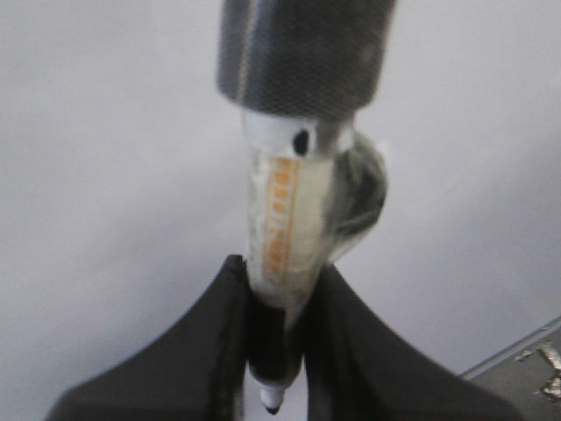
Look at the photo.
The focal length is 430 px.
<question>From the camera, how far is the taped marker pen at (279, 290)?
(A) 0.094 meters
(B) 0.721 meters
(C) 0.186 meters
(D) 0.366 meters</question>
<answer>A</answer>
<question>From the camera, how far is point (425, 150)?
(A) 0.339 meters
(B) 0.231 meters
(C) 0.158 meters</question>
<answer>B</answer>
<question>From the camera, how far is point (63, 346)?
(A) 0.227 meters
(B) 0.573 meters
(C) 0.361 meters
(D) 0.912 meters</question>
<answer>A</answer>
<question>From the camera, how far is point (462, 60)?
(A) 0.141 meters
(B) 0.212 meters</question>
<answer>B</answer>
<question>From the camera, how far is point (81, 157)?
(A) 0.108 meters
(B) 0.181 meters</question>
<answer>B</answer>
